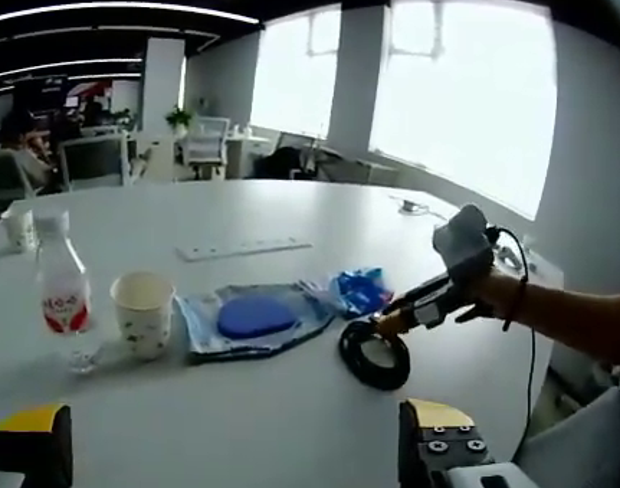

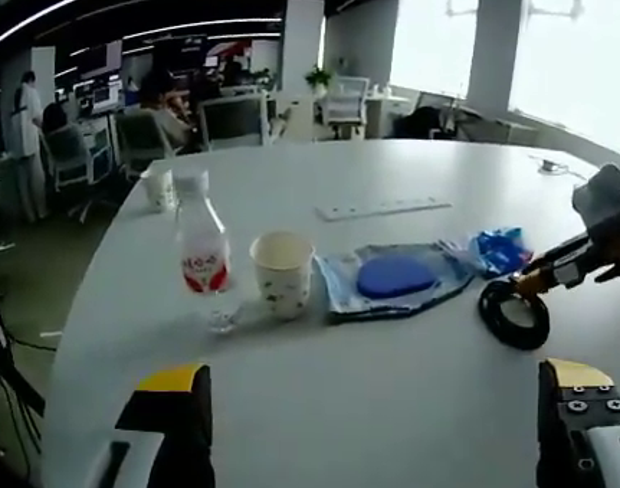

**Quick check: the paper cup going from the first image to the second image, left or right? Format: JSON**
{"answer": "right"}

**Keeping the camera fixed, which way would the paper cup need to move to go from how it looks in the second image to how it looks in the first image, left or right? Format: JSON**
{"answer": "left"}

